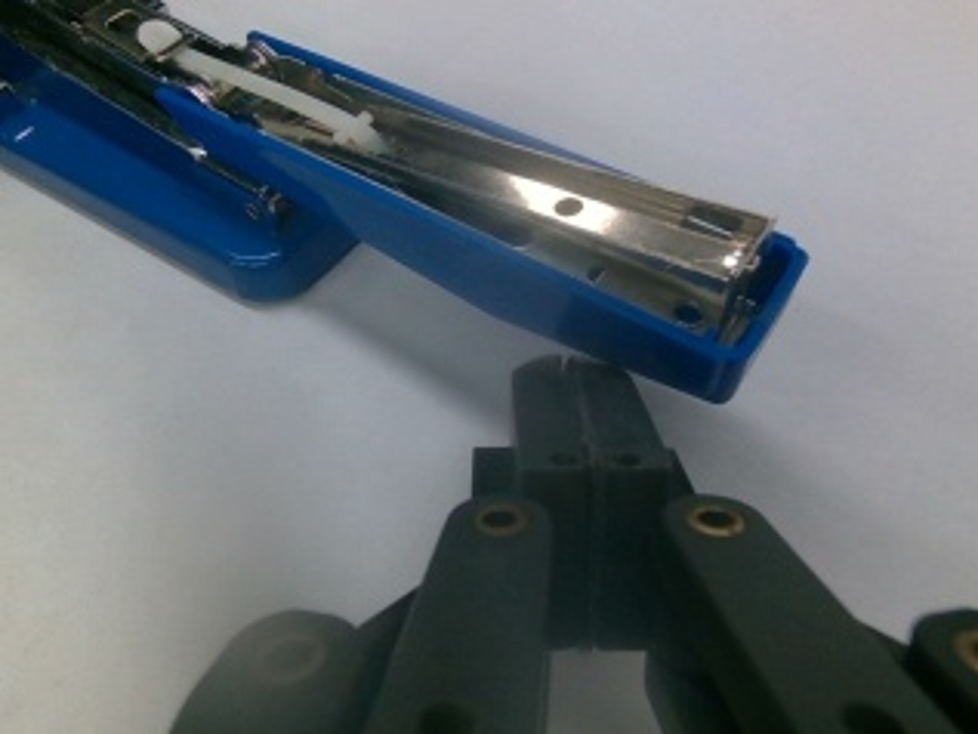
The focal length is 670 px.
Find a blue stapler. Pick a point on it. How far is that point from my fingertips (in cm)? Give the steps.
Where the fingertips would meet: pixel (558, 408), depth: about 11.2 cm
Blue stapler: pixel (257, 158), depth: about 11.8 cm
Ahead = object depth - fingertip depth = 11.8 - 11.2 = 0.6 cm
Right of the fingertips: about -5.3 cm
Down from the fingertips: about -4.4 cm
Distance = sqrt(ahead^2 + right^2 + down^2) = sqrt(0.6^2 + (-5.3)^2 + (-4.4)^2) = 6.9 cm
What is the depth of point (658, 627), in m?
0.071
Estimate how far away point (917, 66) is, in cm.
17.7
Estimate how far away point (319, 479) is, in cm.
11.3
